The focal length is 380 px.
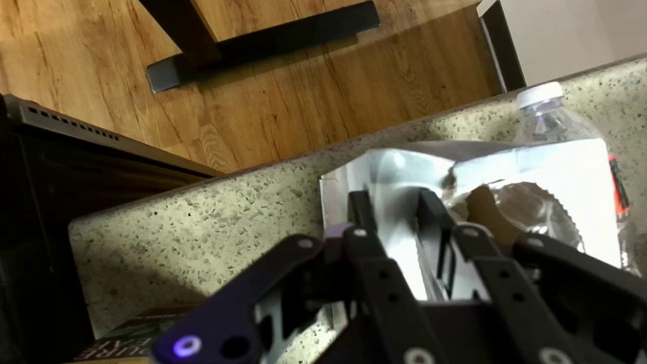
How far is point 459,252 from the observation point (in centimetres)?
12.4

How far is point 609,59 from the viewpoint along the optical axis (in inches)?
31.09

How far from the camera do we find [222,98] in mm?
1136

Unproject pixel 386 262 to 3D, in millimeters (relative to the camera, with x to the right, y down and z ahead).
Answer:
(17, 22, 104)

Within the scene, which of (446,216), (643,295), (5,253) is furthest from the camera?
(5,253)

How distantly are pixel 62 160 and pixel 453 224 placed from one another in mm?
317

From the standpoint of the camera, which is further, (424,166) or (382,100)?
(382,100)

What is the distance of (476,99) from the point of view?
1.17 m

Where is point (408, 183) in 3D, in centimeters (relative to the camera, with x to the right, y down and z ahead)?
(3.8, 0.0, 17.3)

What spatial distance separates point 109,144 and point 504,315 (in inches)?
16.55

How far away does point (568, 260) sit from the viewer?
0.364 feet

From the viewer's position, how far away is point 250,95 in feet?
3.74

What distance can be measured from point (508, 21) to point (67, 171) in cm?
113.4

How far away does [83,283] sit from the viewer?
28.1 cm

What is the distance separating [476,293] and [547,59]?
3.482 ft

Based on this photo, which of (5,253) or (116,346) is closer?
(116,346)

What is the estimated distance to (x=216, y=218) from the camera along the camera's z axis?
28.9cm

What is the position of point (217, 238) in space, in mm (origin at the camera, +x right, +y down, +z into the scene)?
(-79, 42, 287)

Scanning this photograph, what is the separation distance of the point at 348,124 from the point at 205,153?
429 mm

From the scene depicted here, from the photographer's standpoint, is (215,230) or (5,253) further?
(215,230)

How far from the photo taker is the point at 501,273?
0.324 feet

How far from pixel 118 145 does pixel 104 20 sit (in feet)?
3.09

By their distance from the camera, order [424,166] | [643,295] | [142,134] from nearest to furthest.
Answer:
[643,295] → [424,166] → [142,134]
